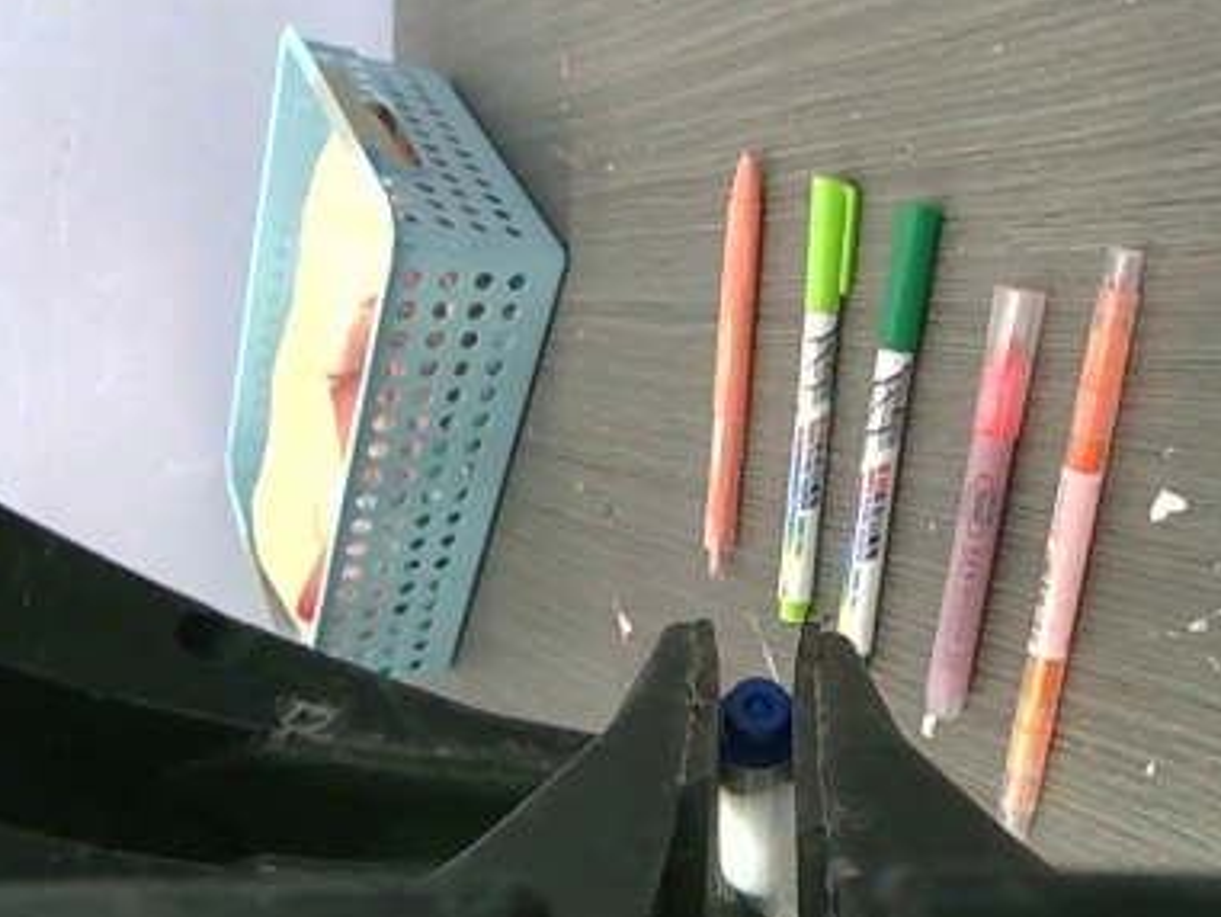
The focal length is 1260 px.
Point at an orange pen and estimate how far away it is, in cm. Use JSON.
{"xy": [741, 219], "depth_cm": 42.3}
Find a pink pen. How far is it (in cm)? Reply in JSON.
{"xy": [1020, 309], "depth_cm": 31.9}
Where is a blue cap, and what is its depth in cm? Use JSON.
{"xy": [757, 703], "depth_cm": 13.7}
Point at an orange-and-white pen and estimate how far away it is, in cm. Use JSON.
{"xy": [1104, 367], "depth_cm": 29.8}
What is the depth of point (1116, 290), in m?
0.293
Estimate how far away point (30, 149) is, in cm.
70.1
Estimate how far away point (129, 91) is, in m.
0.722
